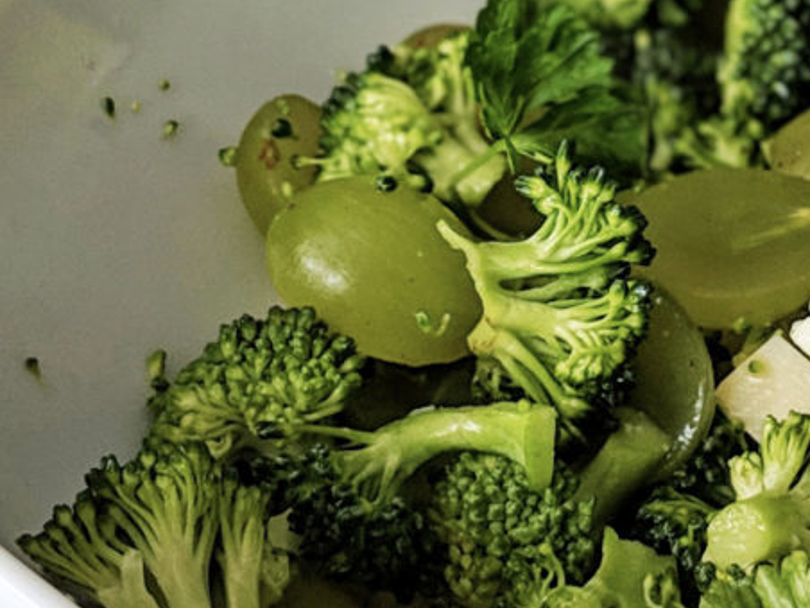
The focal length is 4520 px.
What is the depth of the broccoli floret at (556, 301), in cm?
46.9
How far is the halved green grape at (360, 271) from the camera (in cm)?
47.2
